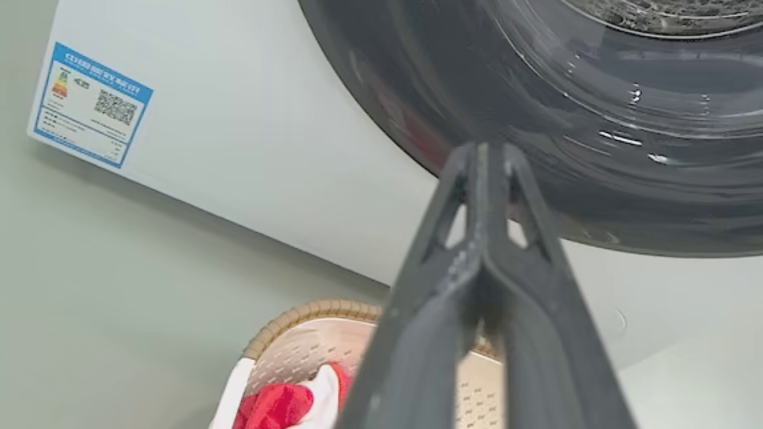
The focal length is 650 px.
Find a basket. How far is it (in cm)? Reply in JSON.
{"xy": [318, 336], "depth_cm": 45.4}
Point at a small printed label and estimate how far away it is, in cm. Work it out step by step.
Location: (93, 103)
Opposite edges: (44, 87), (136, 127)
Size in pixels = √((136 − 44)² + (127 − 87)²) = 100 px
True size ≈ 7.3 cm
Depth = focal length × true size ÷ size in pixels = 650 × 7.3 ÷ 100 = 47.5 cm
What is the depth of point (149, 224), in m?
0.561
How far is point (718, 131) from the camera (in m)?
0.446
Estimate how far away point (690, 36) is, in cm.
43.8
